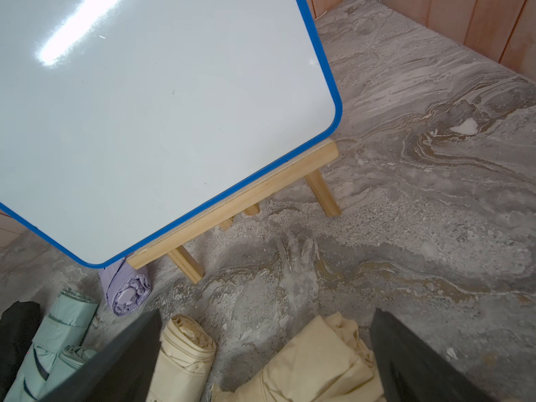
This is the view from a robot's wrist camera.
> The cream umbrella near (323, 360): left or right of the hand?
right
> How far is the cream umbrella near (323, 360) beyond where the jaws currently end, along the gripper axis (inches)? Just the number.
1.2
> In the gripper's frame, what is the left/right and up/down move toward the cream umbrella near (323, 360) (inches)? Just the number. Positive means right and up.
[1.4, -3.0]
